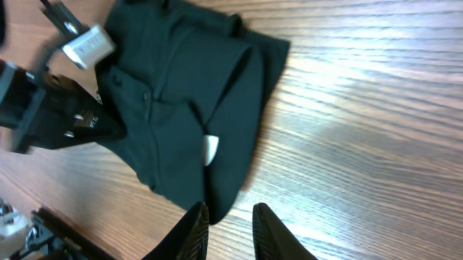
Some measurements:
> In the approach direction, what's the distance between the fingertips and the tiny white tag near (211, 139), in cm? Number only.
13.5
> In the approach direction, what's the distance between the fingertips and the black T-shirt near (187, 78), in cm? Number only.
15.1
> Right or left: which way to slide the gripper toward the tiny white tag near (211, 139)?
left
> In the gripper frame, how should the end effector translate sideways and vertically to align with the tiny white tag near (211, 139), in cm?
left 1.8; down 3.5
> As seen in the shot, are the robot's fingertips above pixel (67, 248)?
yes
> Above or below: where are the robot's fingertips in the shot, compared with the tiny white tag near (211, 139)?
below
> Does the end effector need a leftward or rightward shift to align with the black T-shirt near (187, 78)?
left
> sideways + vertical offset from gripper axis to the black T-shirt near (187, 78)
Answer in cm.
left 4.1; up 2.3
